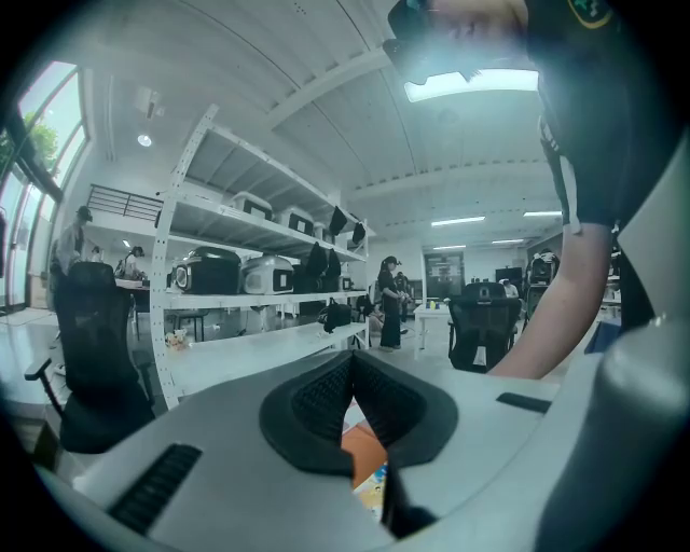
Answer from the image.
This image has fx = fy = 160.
Next, the distance between the surface at x=334, y=191 and the surface at x=348, y=140. Answer: 2.7 ft
what depth is the surface at x=411, y=187 at Answer: 7.9 ft
Which lies at the greater depth: the surface at x=323, y=251 or the surface at x=384, y=183? Answer: the surface at x=384, y=183
Looking at this photo, what's the depth of the surface at x=334, y=191? Answer: 8.0 ft
What's the distance to the surface at x=459, y=150 from the camera position? Answer: 5.4 ft
Which is farther from the spot the photo was taken from, the surface at x=311, y=309 or the surface at x=348, y=140? Answer: the surface at x=311, y=309
